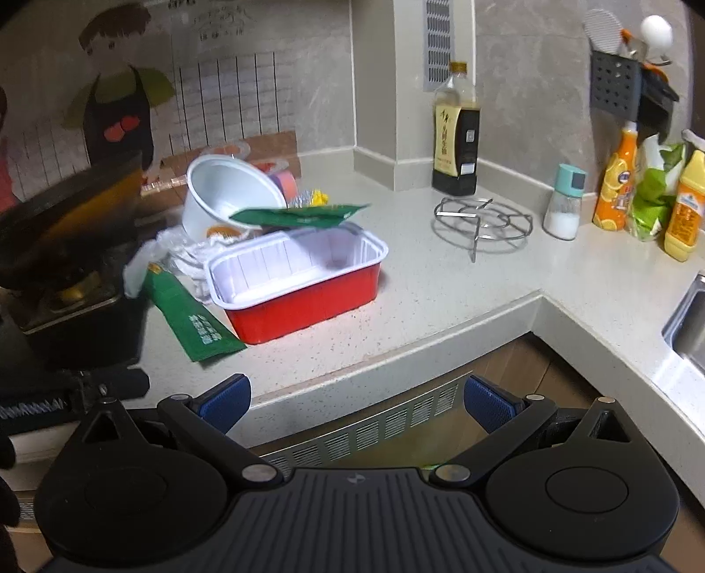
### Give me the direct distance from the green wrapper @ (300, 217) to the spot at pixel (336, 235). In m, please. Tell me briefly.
roughly 0.051 meters

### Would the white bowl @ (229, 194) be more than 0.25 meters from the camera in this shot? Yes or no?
yes

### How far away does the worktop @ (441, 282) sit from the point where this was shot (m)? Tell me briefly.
About 0.362 meters from the camera.

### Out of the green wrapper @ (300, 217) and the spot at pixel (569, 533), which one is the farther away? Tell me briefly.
The green wrapper @ (300, 217), by depth.

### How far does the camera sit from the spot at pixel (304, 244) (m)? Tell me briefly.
Around 0.371 meters.

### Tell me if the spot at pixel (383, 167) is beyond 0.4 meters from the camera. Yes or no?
yes

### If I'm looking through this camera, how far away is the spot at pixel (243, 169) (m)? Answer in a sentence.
I'd estimate 0.432 meters.

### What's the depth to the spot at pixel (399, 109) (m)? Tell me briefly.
Estimated at 0.541 meters.

